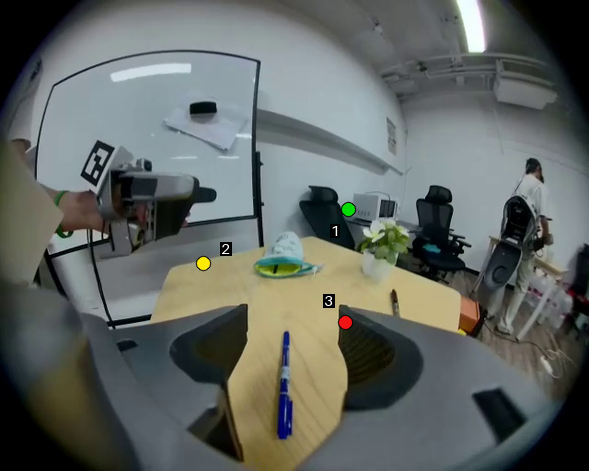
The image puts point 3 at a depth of 0.07 meters.
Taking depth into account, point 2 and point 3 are 0.48 meters apart.
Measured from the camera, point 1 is 1.53 meters away.
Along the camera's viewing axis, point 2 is 0.41 meters out.
